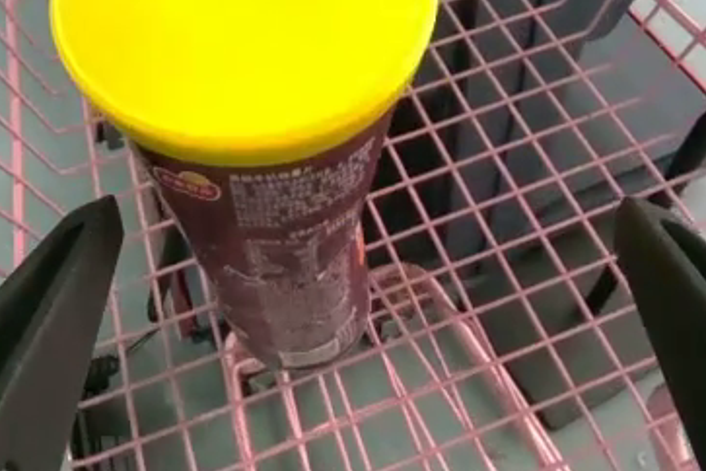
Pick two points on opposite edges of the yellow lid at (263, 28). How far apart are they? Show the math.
Actual span ≈ 7.0 cm
Endpoints: (53, 28), (432, 28)
Span in the image = 432 − 53 = 379 px
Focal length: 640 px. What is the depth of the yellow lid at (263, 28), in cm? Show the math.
Depth = focal length × actual span ÷ span in the image = 640 × 7.0 ÷ 379 = 11.8 cm
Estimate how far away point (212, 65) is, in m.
0.115
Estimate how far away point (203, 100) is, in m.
0.112
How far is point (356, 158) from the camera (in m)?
0.130
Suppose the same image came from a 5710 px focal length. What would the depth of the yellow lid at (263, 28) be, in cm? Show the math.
Depth = focal length × actual span ÷ span in the image = 5710 × 7.0 ÷ 379 = 105.5 cm
